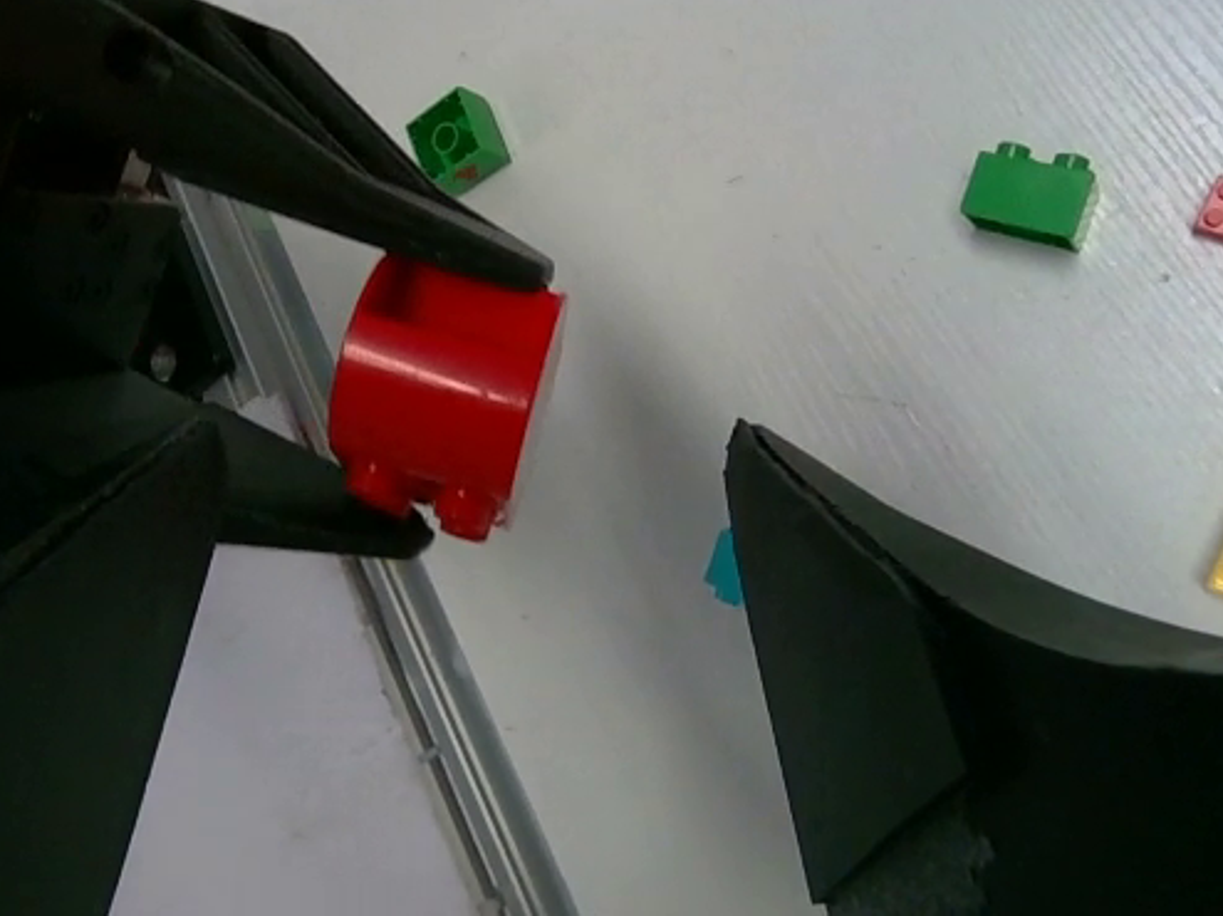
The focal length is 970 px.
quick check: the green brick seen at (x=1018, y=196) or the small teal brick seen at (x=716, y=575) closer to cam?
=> The green brick
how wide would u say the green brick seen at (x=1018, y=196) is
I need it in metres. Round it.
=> 0.02 metres
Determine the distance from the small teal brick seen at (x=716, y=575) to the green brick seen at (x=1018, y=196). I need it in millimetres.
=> 149 millimetres
